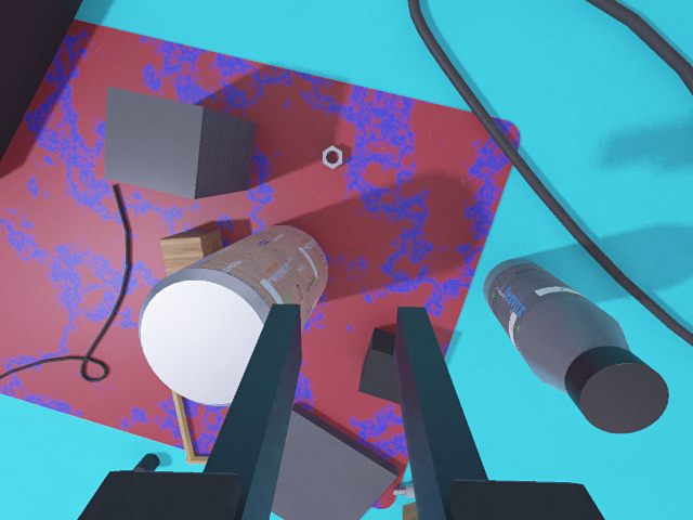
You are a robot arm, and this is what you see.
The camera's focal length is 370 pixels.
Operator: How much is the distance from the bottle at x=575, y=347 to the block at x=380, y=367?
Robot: 124 mm.
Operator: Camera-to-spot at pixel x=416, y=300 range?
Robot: 268 mm.
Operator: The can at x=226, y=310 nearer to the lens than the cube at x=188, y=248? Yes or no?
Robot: Yes.
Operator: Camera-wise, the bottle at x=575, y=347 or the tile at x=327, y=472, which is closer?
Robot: The bottle.
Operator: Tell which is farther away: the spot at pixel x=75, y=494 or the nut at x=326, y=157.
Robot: The spot at pixel x=75, y=494.
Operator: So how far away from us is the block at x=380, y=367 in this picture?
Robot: 247 mm.
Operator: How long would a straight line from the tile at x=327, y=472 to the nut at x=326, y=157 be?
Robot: 251 mm.
